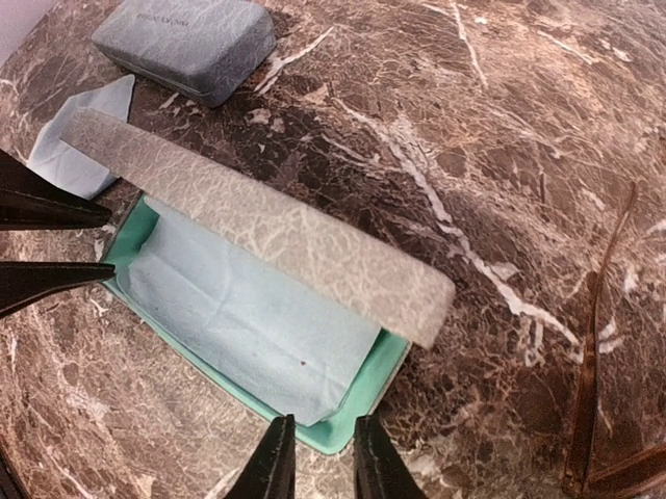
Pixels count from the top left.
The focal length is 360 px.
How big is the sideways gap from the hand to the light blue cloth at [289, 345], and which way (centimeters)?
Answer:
1.6 cm to the left to line up with the light blue cloth at [289, 345].
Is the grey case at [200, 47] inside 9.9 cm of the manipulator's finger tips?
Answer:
No.
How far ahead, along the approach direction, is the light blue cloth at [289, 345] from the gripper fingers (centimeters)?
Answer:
6.2 cm ahead.
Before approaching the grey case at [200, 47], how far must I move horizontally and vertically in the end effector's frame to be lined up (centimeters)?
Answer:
To center the grey case at [200, 47] on the tool axis, the gripper moves 7.3 cm to the left and 11.8 cm up.
